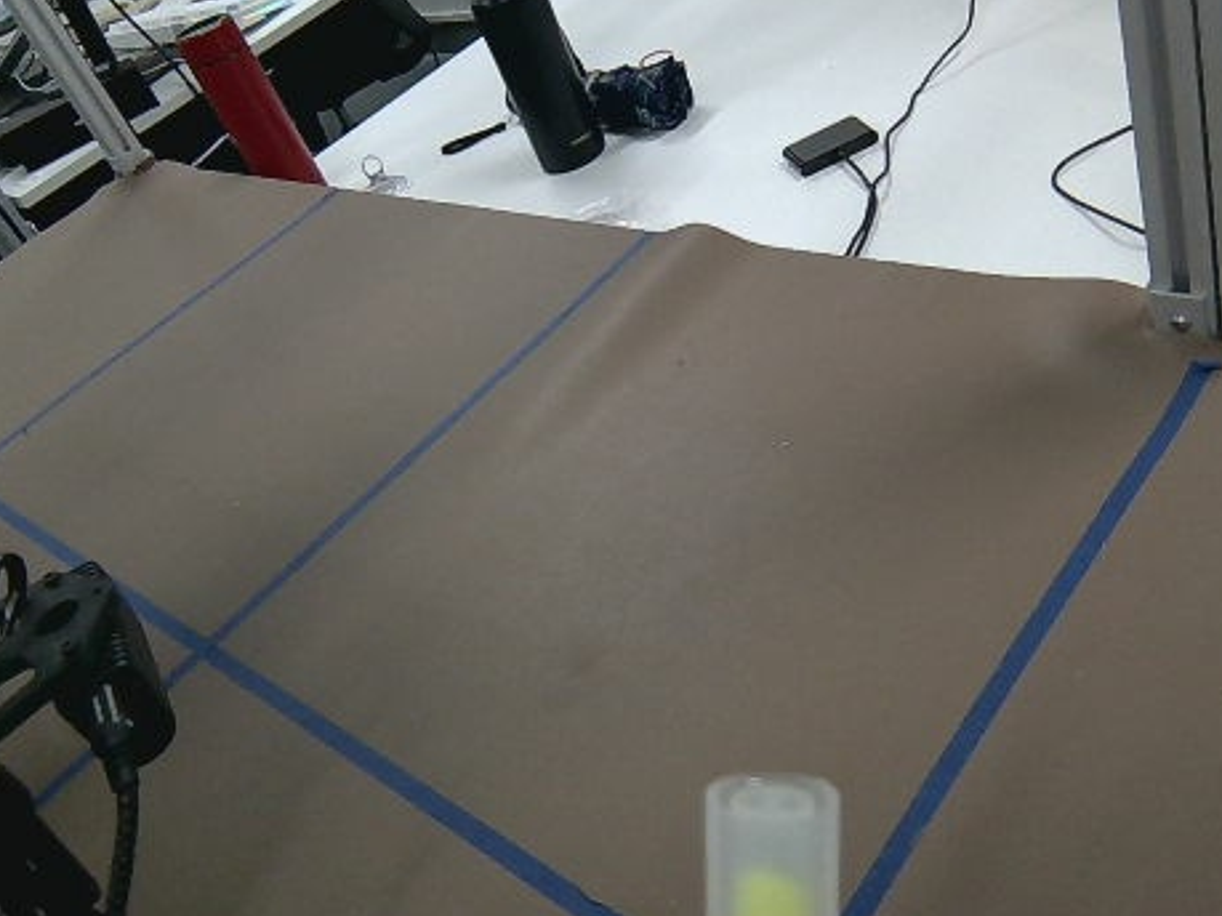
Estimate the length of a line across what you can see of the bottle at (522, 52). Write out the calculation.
Physical span: about 7.1 cm
Opposite edges: (495, 64), (563, 35)
Span in pixels = sqrt((563 - 495)^2 + (64 - 35)^2) = 74 px
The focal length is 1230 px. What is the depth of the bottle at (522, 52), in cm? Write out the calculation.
Depth = focal length * physical span / span in pixels = 1230 * 7.1 / 74 = 118.0 cm
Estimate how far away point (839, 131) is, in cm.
107.5
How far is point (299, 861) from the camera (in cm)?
53.4
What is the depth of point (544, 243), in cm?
89.3
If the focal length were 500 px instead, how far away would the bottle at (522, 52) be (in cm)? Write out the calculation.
Depth = focal length * physical span / span in pixels = 500 * 7.1 / 74 = 48.0 cm
